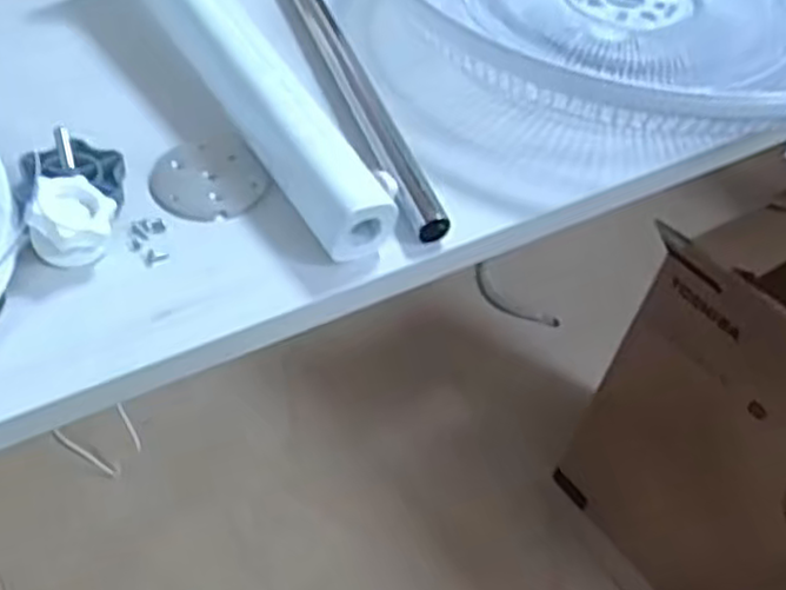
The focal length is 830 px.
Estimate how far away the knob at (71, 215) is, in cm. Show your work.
Endpoints: (23, 217), (116, 217)
Actual size ≈ 6.0 cm
Apparent size = 116 − 23 = 93 px
Distance from the camera = focal length × actual size ÷ apparent size = 830 × 6.0 ÷ 93 = 53.5 cm
